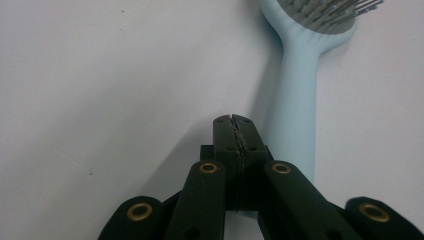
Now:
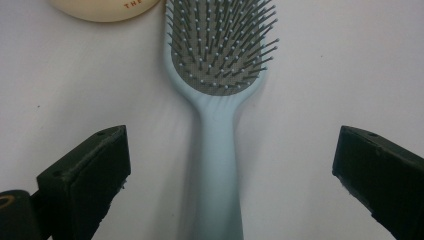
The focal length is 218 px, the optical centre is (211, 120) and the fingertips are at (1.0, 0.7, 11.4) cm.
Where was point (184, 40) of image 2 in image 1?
out of view
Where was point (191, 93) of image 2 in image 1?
[284, 20]
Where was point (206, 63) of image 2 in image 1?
out of view
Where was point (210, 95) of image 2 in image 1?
[303, 27]
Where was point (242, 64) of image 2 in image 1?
[345, 3]
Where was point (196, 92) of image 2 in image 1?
[290, 19]
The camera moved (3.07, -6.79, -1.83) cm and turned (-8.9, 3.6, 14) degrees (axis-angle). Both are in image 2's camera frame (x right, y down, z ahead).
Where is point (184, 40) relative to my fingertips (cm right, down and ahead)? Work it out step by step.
Match in image 1: out of view, so can't triangulate
Depth ≈ 13.9 cm
Right of the camera = (x - centre x) × depth / focal length = (184 - 211) × 13.9 / 218 = -1.7 cm
Down from the camera = (y - centre y) × depth / focal length = (40 - 120) × 13.9 / 218 = -5.1 cm
Offset = (right, down, depth) - fingertips = (-1.7, -5.1, 13.9) - (1.0, 0.7, 11.4) = (-2.7, -5.8, 2.5) cm
Between the fingers? no
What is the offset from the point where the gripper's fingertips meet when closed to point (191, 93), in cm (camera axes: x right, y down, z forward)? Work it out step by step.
Match in image 1: (284, 20)
Lens distortion: small
With the camera's turn undone = (284, 20) rotated by (8.9, -3.6, -14) degrees = (243, -37)
Parallax in y = -37 - 93 = -130 px
Pixels from centre = -37 - 120 = -157 px
Depth = (focal length × move down - pixels from centre × move ahead) / parallax = (218 × (-6.79) - (-157) × (-1.83)) / (-130) = (-1480.22 - 287.31) / (-130) = -1767.53 / (-130) = 13.6 cm
Right of the camera = (x - centre x) × depth / focal length = (191 - 211) × 13.6 / 218 = -1.2 cm
Down from the camera = (y - centre y) × depth / focal length = (93 - 120) × 13.6 / 218 = -1.7 cm
Offset = (right, down, depth) - fingertips = (-1.2, -1.7, 13.6) - (1.0, 0.7, 11.4) = (-2.2, -2.4, 2.2) cm
Between the fingers? no
